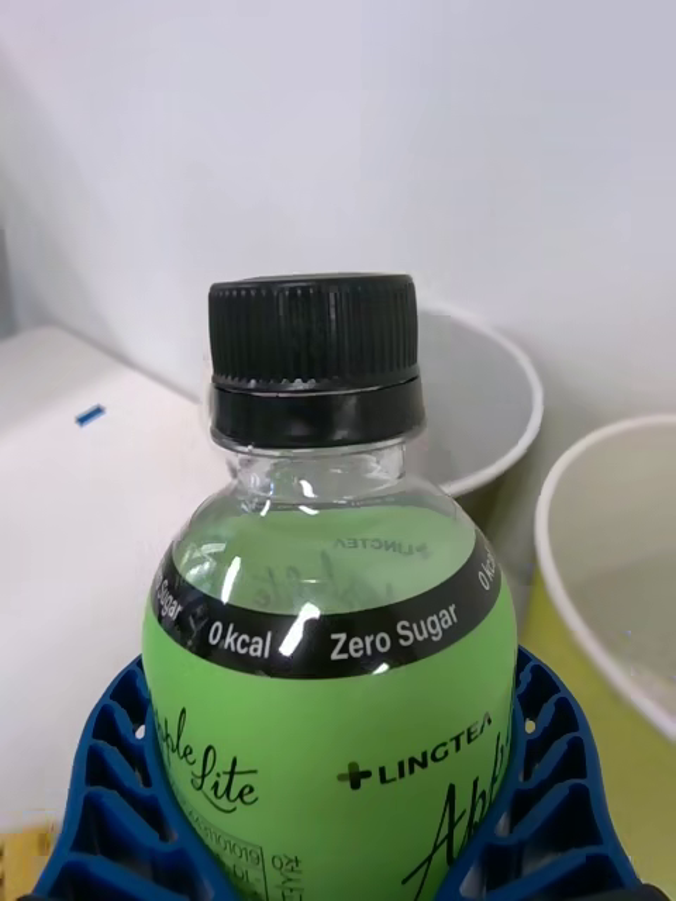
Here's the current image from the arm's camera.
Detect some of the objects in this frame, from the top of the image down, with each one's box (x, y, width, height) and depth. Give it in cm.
small blue plastic piece: [76, 404, 30, 23]; 67.6 cm
yellow paper cup: [524, 415, 152, 482]; 36.4 cm

